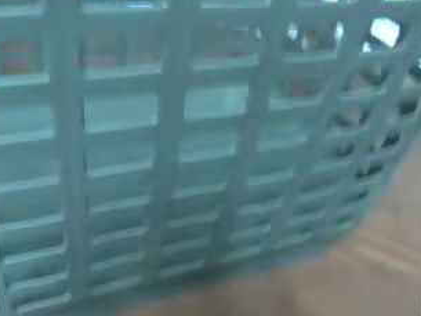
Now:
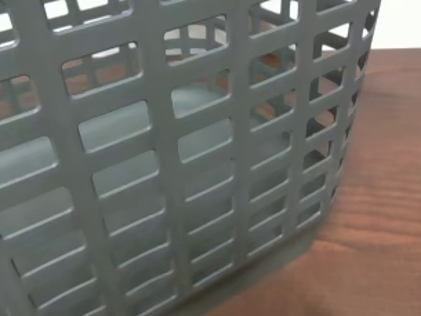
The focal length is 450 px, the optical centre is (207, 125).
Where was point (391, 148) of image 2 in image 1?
[420, 179]
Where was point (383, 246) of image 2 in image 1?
[390, 268]
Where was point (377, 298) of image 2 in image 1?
[374, 314]
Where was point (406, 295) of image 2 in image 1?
out of view
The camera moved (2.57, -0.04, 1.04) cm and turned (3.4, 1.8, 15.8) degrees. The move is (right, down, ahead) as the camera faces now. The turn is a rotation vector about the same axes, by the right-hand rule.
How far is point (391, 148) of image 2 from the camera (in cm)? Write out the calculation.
Same point in image 1: (420, 179)
Lens distortion: small
With the camera's turn undone = (420, 179) rotated by (-3.4, -1.8, -15.8) degrees = (414, 147)
Shift in x = 414 - 391 = 23 px
Pixels from centre = 414 - 207 = 207 px
Depth = (focal length * move right - pixels from centre * move ahead) / shift = (450 * 2.57 - 207 * 1.04) / 23 = (1156.5 - 215.28) / 23 = 941.22 / 23 = 40.9 cm
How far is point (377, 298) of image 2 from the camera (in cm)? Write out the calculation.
Same point in image 1: (374, 314)
Lens distortion: small
With the camera's turn undone = (374, 314) rotated by (-3.4, -1.8, -15.8) degrees = (411, 291)
Shift in x = 411 - 377 = 34 px
Pixels from centre = 411 - 207 = 204 px
Depth = (focal length * move right - pixels from centre * move ahead) / shift = (450 * 2.57 - 204 * 1.04) / 34 = (1156.5 - 212.16) / 34 = 944.34 / 34 = 27.8 cm
